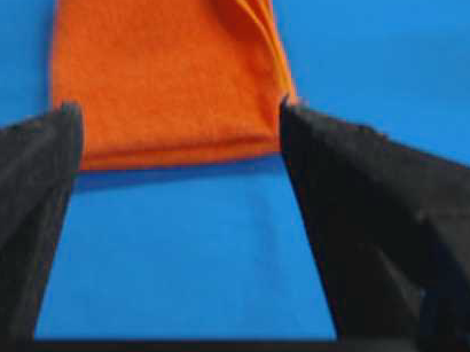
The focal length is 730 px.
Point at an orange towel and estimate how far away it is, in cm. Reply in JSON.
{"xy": [171, 62], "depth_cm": 45.7}
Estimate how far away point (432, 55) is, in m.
0.464
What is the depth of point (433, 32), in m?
0.476
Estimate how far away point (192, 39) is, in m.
0.469
